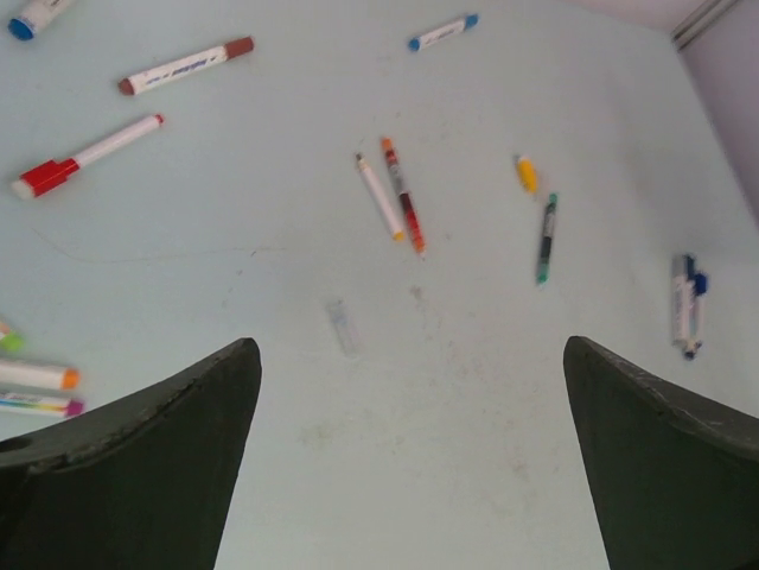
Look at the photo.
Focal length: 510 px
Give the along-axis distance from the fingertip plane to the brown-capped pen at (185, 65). 0.316 m
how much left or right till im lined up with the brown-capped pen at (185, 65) Left: 0.186 m
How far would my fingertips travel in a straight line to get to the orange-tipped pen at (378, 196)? 0.319 m
